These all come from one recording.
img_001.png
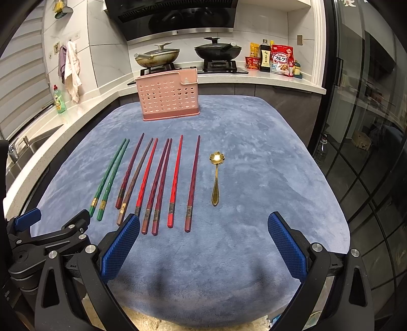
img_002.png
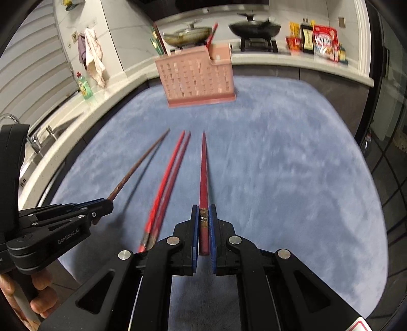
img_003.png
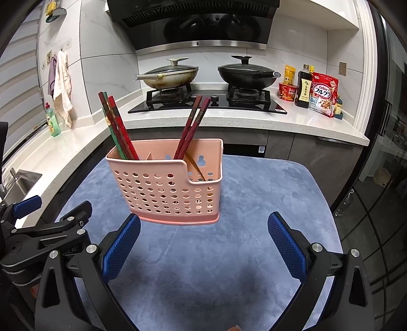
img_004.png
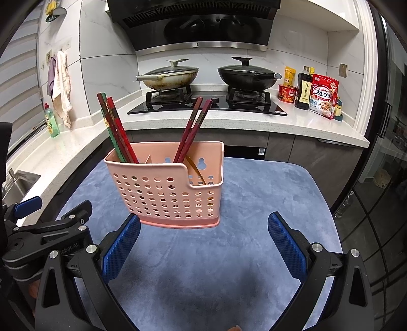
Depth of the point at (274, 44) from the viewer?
around 73.3 cm
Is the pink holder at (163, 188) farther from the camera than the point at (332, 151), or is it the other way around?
the point at (332, 151)
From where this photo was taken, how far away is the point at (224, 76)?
around 67.5 cm
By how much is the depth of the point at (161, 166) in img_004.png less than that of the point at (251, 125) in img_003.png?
36.7 cm
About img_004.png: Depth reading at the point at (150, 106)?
around 71.8 cm
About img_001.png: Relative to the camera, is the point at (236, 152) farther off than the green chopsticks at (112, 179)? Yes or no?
yes
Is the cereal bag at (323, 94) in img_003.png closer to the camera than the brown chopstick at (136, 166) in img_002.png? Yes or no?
no
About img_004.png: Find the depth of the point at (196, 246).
around 25.4 cm
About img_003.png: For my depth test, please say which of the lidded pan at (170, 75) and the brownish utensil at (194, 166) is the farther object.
the lidded pan
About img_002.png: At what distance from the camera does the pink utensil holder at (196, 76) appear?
around 32.5 cm
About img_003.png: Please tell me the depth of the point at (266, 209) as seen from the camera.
around 31.1 cm
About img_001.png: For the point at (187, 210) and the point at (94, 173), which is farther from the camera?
the point at (94, 173)
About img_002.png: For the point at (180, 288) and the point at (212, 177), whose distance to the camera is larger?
the point at (212, 177)
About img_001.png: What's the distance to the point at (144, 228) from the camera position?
around 20.3 cm
